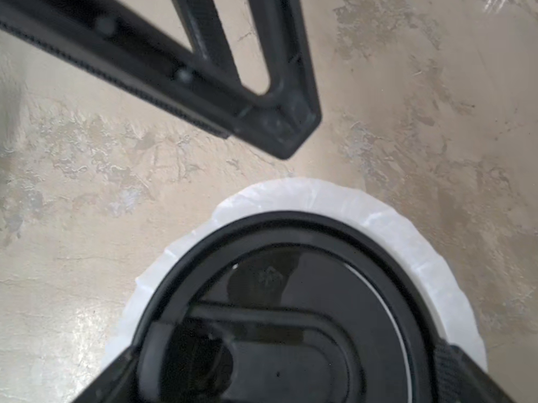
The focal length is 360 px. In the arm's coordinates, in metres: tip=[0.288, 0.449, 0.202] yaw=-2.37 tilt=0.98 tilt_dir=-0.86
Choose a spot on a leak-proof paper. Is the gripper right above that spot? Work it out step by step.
Leak-proof paper: pixel (302, 194)
Going straight down, the gripper lands at: (295, 372)
Error right in the image ≈ 0.003 m
Error up in the image ≈ 0.053 m
Image right, in the arm's axes = (cos(yaw), sin(yaw)) = (cos(-2.37), sin(-2.37)) = (-0.717, -0.697)
Image up, in the arm's axes = (-sin(yaw), cos(yaw)) = (0.697, -0.717)
Move = error right × image right + error up × image up = 0.003 × (-0.717, -0.697) + 0.053 × (0.697, -0.717) = (0.035, -0.040) m
Target = tip + move = (0.288, 0.449) + (0.035, -0.040) = (0.323, 0.409) m
Length of the move = √(0.035² + (-0.040)²) = 0.053 m
Lined up (within 0.02 m)? 0.053 ≥ 0.02, so no
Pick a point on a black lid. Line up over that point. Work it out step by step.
Black lid: pixel (286, 282)
Going straight down, the gripper lands at: (295, 372)
Error right in the image ≈ -0.003 m
Error up in the image ≈ 0.021 m
Image right, in the arm's axes = (cos(yaw), sin(yaw)) = (cos(-2.37), sin(-2.37)) = (-0.717, -0.697)
Image up, in the arm's axes = (-sin(yaw), cos(yaw)) = (0.697, -0.717)
Move = error right × image right + error up × image up = -0.003 × (-0.717, -0.697) + 0.021 × (0.697, -0.717) = (0.017, -0.013) m
Target = tip + move = (0.288, 0.449) + (0.017, -0.013) = (0.305, 0.436) m
Length of the move = √(0.017² + (-0.013)²) = 0.021 m
Lined up before moving (within 0.02 m)? 0.021 ≥ 0.02, so no
